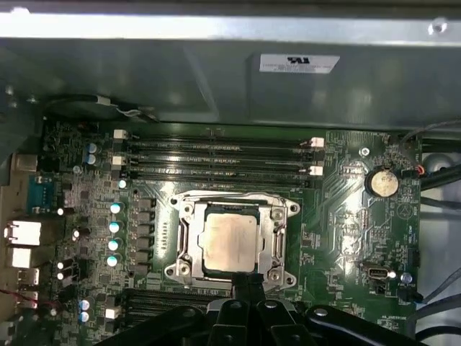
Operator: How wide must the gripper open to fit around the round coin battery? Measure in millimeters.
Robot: Around 24 mm
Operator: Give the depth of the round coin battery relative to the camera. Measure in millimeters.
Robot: Around 212 mm
